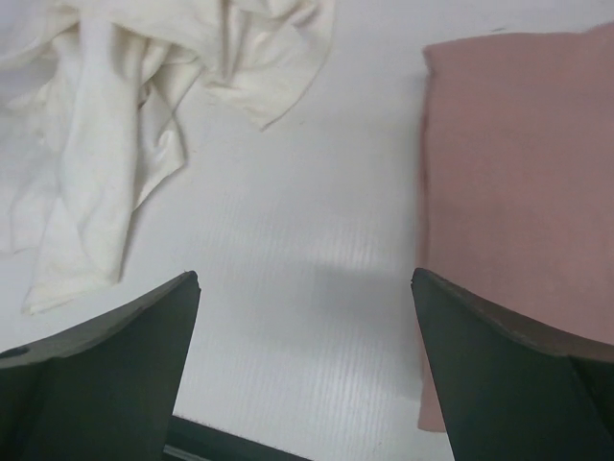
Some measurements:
If I'm looking through this camera, how far away is the spot at (115, 115)?
Answer:
34.1 cm
What is the direct line distance between the spot at pixel (520, 108) and the spot at pixel (505, 110)?
Answer:
0.8 cm
Distance from the spot at (518, 163) to the spot at (115, 115)?
Answer:
33.1 cm
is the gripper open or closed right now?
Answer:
The gripper is open, with a wide gap between its two fingers.
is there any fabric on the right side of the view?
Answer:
Yes, on the right.
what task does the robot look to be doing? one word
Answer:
Folding
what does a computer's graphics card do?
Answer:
It renders images and video for the display and can speed up highly parallel computations.
How much farther than the spot at (518, 163) is the spot at pixel (88, 203) from the camera?
Answer:
12.7 cm
